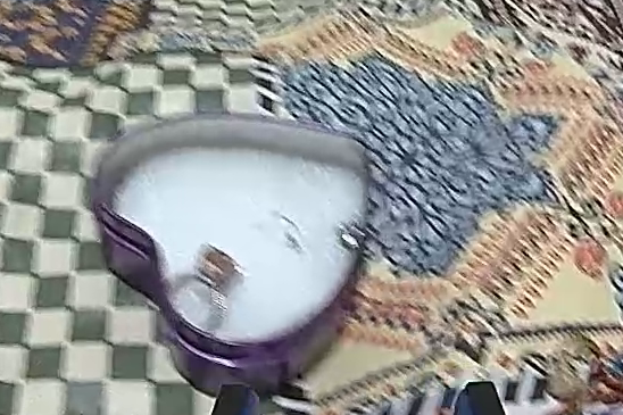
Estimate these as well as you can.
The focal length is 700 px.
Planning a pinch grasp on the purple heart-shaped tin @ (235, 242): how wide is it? About 3 inches
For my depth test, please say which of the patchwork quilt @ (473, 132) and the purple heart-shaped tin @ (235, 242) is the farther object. The patchwork quilt
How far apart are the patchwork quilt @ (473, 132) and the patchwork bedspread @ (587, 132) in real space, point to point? About 2 inches
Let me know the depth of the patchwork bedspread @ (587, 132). About 11 inches
